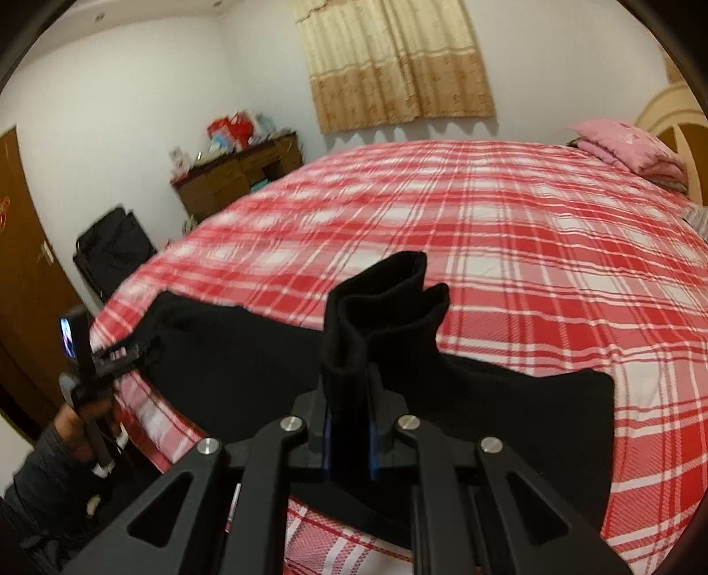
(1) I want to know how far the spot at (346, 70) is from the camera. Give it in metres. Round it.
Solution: 1.62 m.
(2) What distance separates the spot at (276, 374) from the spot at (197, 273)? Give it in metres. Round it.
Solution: 0.35 m.
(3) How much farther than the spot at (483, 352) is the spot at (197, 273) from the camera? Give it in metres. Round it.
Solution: 0.27 m.
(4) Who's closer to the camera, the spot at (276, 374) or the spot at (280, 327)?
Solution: The spot at (276, 374).
